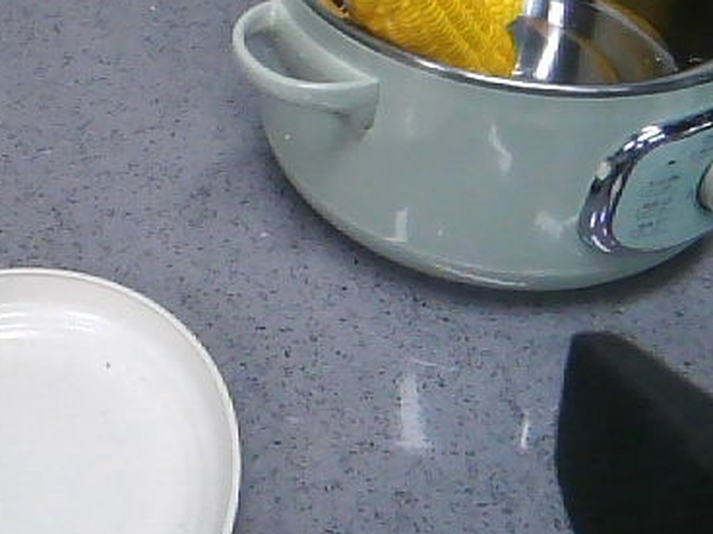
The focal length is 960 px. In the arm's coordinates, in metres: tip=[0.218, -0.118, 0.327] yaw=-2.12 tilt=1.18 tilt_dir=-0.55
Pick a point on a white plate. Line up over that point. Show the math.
White plate: at (51, 461)
Spot straight below the gripper: below the image
Error right in the image ≈ -0.078 m
Error up in the image ≈ 0.128 m
Image right, in the arm's axes = (cos(yaw), sin(yaw)) = (cos(-2.12), sin(-2.12)) = (-0.522, -0.853)
Image up, in the arm's axes = (-sin(yaw), cos(yaw)) = (0.853, -0.522)
Move = error right * image right + error up * image up = -0.078 * (-0.522, -0.853) + 0.128 * (0.853, -0.522) = (0.150, 0.000) m
Target = tip + move = (0.218, -0.118) + (0.150, 0.000) = (0.368, -0.118) m
Length of the move = sqrt(0.150^2 + 0.000^2) = 0.150 m
Lined up to begin with (within 0.02 m)? 0.150 >= 0.02, so no
